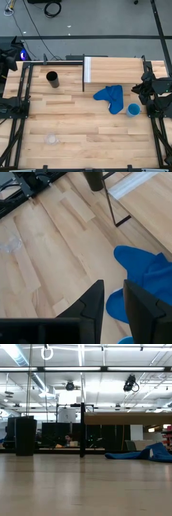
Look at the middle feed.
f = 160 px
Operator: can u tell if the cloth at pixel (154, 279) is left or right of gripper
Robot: Right.
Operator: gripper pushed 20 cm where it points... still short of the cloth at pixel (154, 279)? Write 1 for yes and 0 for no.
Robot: 1
